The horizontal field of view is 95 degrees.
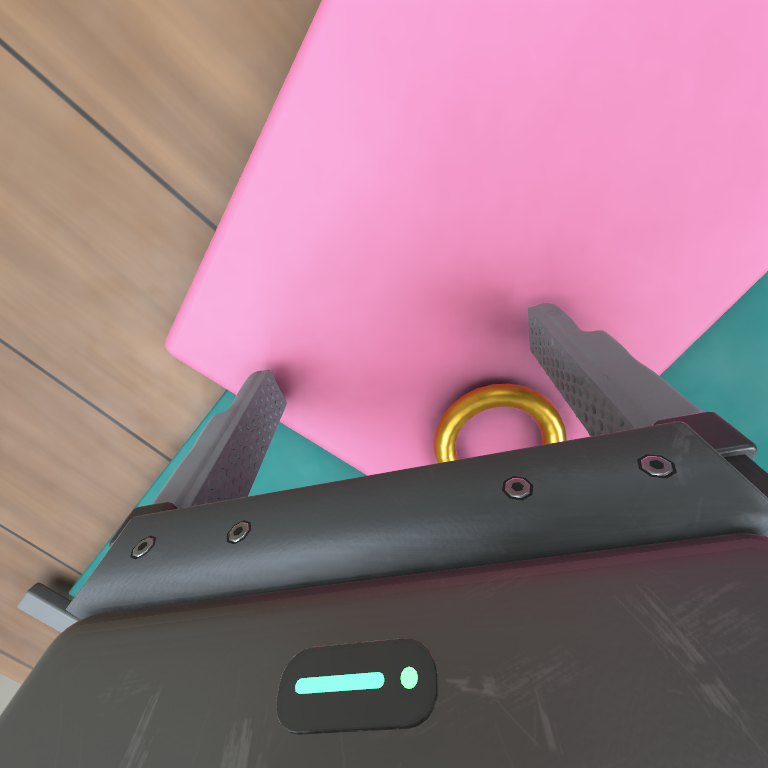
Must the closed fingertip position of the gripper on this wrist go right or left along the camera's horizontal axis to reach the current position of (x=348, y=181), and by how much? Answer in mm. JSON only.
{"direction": "left", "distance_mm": 19}

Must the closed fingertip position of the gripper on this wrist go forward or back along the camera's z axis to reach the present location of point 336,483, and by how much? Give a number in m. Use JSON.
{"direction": "back", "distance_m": 0.084}

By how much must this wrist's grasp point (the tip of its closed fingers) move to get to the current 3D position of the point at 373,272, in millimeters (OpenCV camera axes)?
(-10, -37, -3)

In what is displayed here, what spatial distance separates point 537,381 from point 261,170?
14.7cm

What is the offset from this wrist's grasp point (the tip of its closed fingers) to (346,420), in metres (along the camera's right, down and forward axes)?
(-0.024, 0.029, 0.020)

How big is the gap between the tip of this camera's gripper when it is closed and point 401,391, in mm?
20

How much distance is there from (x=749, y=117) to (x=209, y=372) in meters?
0.235

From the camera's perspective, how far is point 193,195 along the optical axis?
164 millimetres

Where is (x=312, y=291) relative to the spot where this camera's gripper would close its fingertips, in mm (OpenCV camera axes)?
(-37, -30, 1)

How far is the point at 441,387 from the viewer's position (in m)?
0.164

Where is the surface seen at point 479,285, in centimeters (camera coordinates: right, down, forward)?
(4.0, -4.2, 14.8)

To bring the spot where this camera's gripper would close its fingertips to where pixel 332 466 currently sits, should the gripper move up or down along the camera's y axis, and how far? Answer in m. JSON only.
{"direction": "down", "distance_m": 0.057}

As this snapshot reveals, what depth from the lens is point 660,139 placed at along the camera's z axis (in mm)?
128

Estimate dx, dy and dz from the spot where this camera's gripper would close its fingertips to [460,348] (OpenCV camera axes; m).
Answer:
(0.029, -0.005, 0.005)

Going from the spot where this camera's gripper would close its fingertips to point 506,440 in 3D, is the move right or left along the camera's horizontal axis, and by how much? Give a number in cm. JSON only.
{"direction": "right", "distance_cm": 5.4}

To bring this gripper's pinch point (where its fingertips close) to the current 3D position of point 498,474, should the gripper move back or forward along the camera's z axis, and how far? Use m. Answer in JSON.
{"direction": "back", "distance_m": 0.092}

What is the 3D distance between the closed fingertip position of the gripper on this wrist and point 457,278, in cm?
4.3

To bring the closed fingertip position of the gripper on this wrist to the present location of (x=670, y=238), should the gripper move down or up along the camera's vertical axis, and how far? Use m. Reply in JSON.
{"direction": "up", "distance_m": 0.047}

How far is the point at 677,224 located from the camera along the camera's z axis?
13.6 cm

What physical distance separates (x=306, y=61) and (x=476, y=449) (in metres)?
0.173
